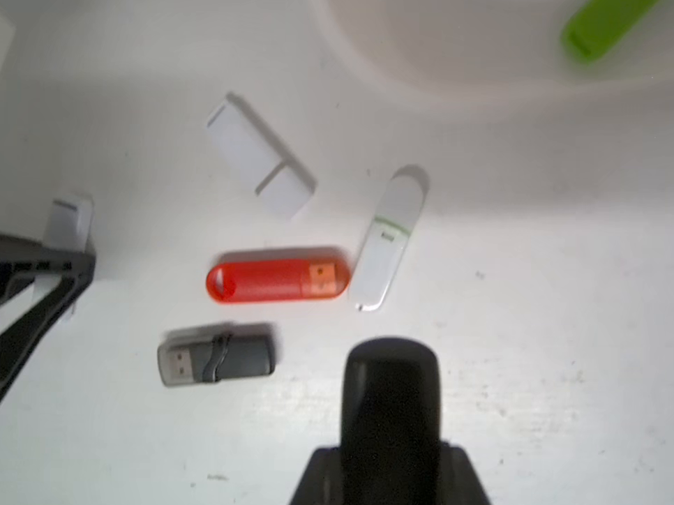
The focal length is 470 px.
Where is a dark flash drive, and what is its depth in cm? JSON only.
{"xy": [228, 354], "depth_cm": 20.7}
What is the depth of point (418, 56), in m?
0.195
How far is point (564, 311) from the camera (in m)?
0.196
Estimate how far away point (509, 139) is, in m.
0.193
